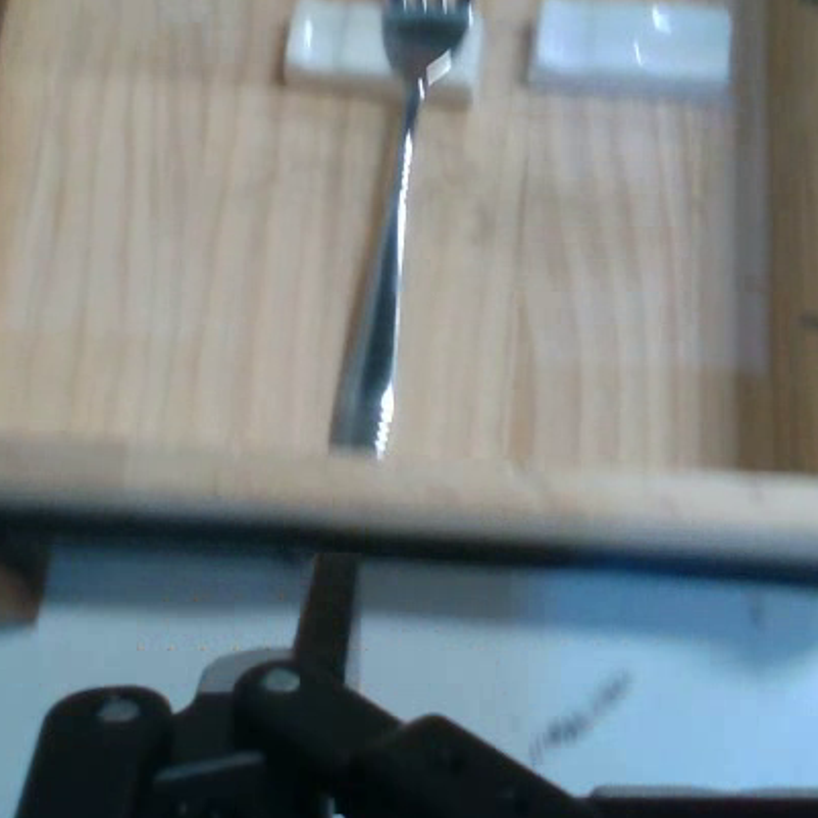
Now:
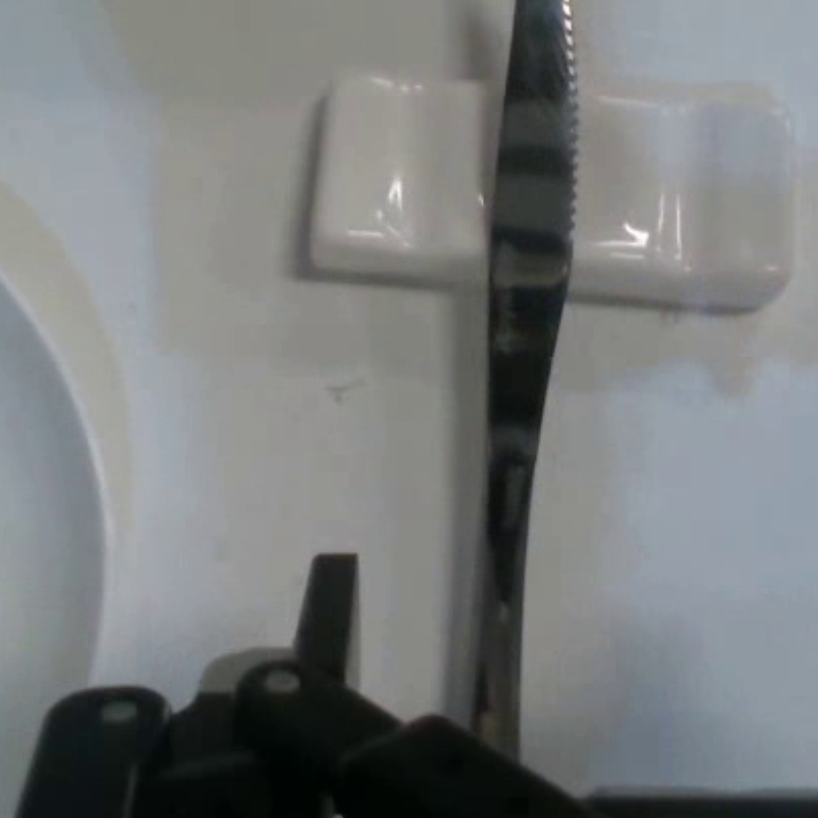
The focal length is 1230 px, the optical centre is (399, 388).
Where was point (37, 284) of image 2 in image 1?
out of view
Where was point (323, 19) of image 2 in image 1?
out of view
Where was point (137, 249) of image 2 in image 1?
out of view
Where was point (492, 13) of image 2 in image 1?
out of view
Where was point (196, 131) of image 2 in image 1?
out of view
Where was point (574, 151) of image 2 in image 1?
out of view
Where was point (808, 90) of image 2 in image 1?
out of view
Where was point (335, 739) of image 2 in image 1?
on the gripper
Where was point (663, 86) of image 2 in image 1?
out of view
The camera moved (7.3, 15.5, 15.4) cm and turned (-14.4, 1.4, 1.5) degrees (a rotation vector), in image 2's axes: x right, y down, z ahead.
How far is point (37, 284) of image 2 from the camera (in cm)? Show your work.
Match in image 1: out of view, so can't triangulate
Depth by eye: about 27.9 cm
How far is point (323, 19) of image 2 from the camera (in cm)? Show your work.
Match in image 1: out of view, so can't triangulate
Depth by eye: about 28.6 cm
